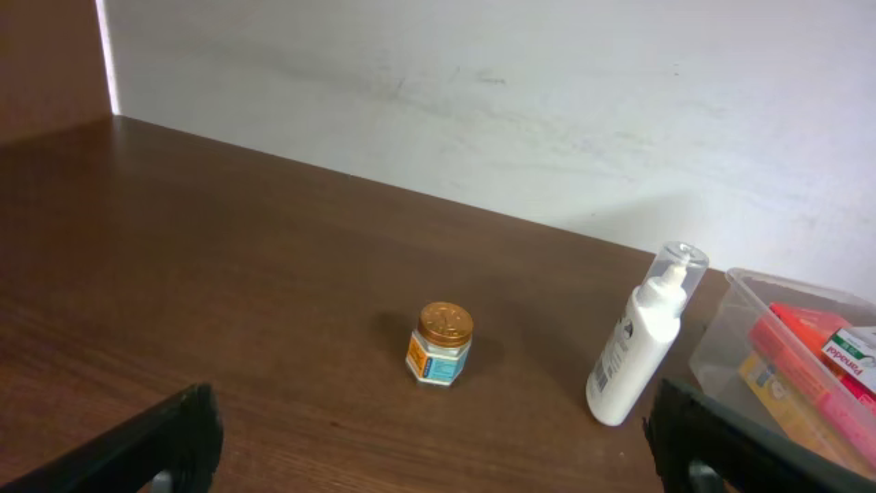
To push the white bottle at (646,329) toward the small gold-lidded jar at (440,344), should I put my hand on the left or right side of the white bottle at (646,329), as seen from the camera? right
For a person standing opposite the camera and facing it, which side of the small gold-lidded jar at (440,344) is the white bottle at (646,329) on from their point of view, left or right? left
